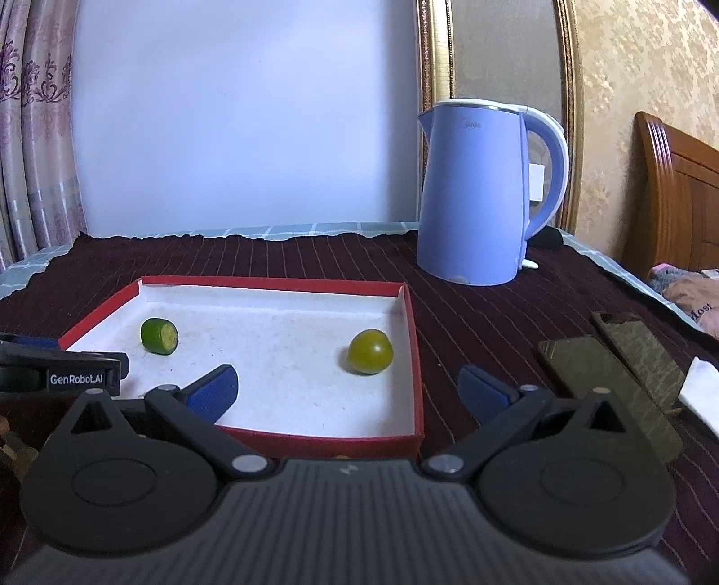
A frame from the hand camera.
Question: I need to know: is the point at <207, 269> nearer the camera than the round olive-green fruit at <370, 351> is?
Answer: no

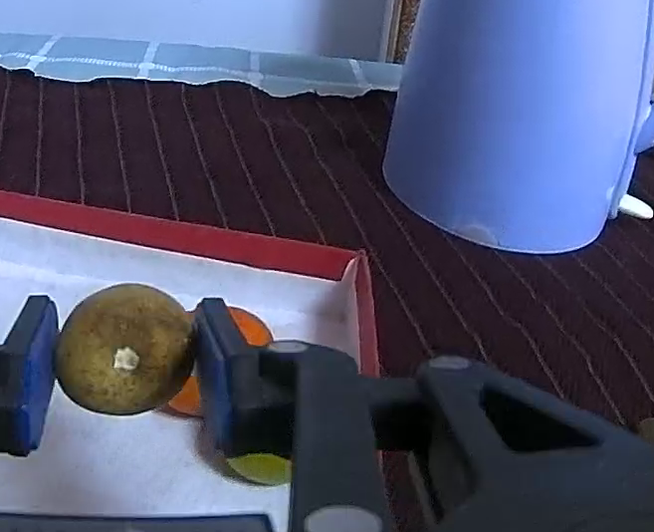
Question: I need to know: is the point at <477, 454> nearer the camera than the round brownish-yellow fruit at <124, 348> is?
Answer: yes

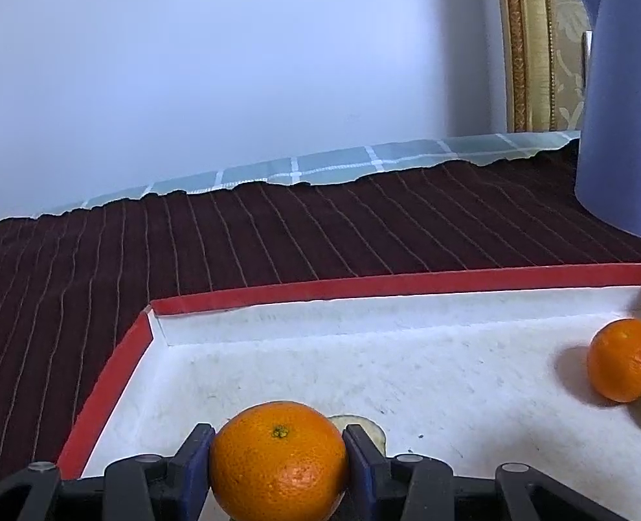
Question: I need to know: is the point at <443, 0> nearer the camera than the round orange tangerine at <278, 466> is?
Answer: no

